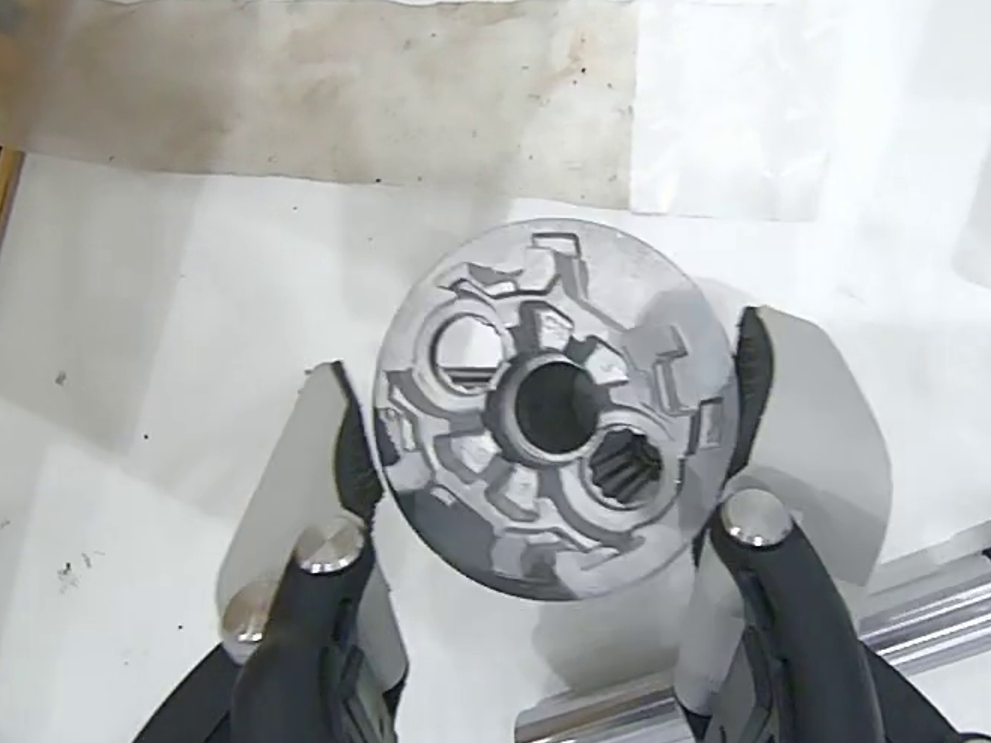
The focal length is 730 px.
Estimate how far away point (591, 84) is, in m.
0.166
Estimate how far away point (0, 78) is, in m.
0.192
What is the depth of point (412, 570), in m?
0.170
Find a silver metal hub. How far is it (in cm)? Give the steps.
Position in the image: (557, 411)
Opposite edges: (555, 220), (555, 599)
Span in the image = 599 - 220 = 379 px
Actual span ≈ 5.7 cm
Distance from the camera = focal length * actual span / span in the image = 730 * 5.7 / 379 = 11.0 cm
